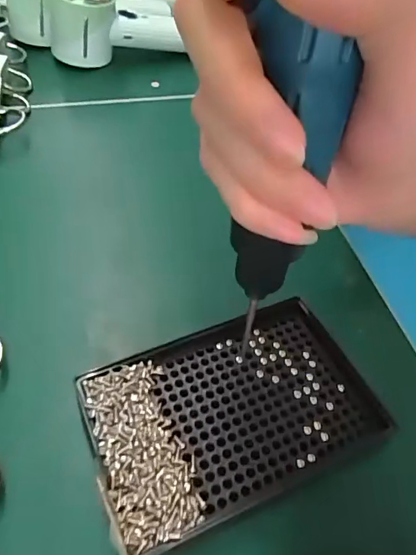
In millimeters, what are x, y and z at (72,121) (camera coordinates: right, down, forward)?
(-128, -147, 425)

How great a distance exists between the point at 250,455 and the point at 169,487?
0.143 feet

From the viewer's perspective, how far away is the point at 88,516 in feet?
0.769

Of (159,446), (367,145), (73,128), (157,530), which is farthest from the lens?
(73,128)

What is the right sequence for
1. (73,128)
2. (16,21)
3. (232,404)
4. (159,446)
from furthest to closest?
(16,21)
(73,128)
(232,404)
(159,446)

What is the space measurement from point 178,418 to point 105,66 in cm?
39.6

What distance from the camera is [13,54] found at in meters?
0.464

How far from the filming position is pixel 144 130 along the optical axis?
1.465 ft

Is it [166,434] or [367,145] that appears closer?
[367,145]

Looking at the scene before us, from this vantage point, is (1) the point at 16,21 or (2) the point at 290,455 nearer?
(2) the point at 290,455

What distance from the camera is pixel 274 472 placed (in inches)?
8.55

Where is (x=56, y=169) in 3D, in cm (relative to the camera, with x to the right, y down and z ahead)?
(-14.3, -10.1, 42.4)

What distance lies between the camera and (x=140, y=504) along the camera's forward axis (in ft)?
0.630

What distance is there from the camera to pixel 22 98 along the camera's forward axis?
41.9cm

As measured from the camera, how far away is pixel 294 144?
0.424 ft

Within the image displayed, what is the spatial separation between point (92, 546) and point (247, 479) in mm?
86

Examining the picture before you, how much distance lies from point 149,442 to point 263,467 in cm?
5.6

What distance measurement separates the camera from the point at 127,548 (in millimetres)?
184

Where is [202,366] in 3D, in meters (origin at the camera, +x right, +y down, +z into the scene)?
(-0.003, 0.049, 0.250)

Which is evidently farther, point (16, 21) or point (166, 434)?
point (16, 21)

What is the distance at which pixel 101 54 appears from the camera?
47.0cm

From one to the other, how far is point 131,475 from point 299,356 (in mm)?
113

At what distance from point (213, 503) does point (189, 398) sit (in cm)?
5.1
